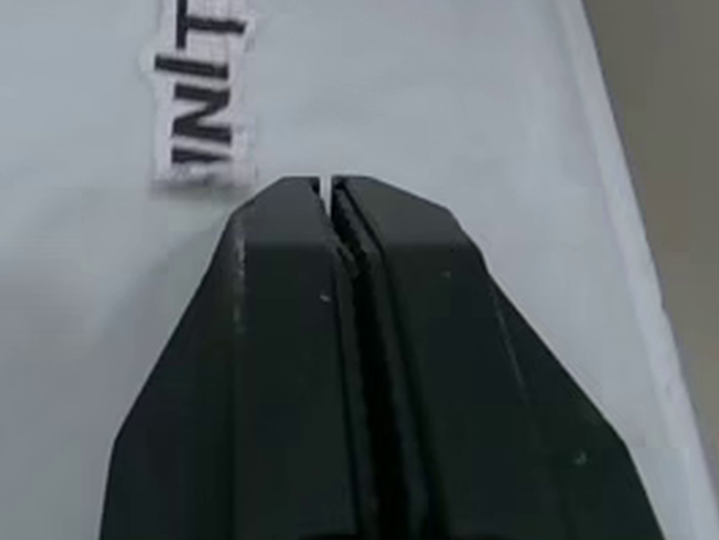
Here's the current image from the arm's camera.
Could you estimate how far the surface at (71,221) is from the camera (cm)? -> About 10cm
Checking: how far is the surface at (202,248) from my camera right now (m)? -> About 0.10m
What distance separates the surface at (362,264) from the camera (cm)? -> About 8cm
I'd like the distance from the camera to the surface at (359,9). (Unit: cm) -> About 12cm
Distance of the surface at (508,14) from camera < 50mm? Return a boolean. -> False
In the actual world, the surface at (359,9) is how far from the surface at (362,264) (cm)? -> About 5cm
